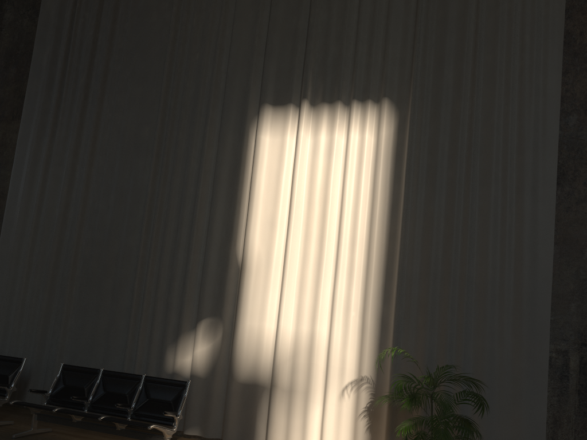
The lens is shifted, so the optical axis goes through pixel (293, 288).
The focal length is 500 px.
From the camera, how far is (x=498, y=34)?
19.1ft

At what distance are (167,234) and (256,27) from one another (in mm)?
3047

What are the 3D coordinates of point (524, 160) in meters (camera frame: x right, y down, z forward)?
(2.55, -1.41, 5.55)

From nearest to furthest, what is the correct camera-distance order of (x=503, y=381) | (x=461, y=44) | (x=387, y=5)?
(x=503, y=381)
(x=461, y=44)
(x=387, y=5)

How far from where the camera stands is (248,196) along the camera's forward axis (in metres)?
6.65

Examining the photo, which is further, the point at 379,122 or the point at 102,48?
the point at 102,48

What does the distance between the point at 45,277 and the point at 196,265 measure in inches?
95.7

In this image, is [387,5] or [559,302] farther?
[387,5]

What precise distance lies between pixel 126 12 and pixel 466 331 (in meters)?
6.76

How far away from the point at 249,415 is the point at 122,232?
3153 millimetres

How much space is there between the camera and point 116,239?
7.14 metres

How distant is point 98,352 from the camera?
6991mm

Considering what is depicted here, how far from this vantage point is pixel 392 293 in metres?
5.83

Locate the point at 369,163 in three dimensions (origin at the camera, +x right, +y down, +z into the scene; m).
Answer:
(0.93, -1.52, 6.15)

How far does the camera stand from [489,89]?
580 centimetres

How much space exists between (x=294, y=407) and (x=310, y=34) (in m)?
4.75

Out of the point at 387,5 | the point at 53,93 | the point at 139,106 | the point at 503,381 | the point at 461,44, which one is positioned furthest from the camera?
the point at 53,93

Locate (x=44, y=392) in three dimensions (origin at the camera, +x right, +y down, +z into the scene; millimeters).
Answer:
(-2955, 1238, 5990)

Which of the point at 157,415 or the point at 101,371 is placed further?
the point at 101,371

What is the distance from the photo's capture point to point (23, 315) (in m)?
7.47

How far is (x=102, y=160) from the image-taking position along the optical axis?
7405mm

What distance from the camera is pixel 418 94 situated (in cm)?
607

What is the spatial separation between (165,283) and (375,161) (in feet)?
10.4
